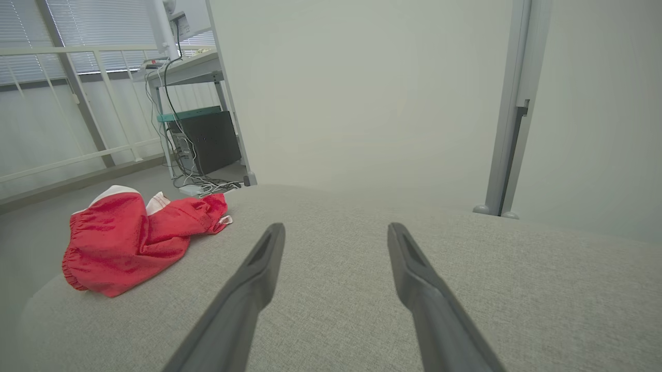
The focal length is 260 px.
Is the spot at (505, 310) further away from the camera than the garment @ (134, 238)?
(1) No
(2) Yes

(1)

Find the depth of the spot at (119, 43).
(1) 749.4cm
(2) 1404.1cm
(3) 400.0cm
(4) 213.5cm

(4)

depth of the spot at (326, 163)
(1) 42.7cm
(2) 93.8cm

(2)

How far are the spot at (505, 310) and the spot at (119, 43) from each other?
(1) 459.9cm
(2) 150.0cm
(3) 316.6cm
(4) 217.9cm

(3)

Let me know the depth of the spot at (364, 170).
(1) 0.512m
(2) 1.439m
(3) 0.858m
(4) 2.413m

(3)

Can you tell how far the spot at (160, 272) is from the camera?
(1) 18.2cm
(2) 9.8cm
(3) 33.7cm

(3)

